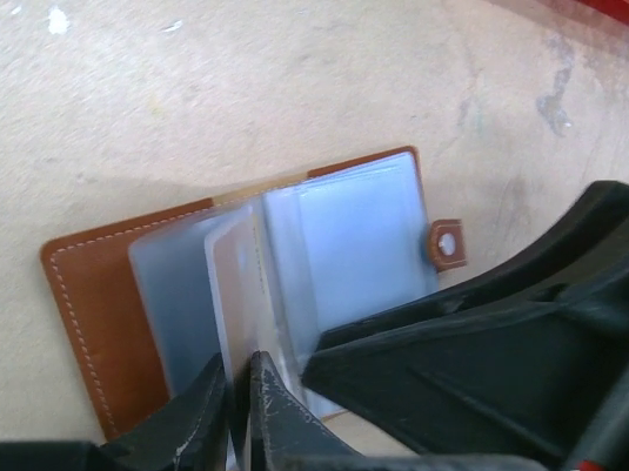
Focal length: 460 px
<question>Quick one: fingertip distance to the brown card holder at column 86, row 264?
Options: 105mm | 58mm</question>
<answer>58mm</answer>
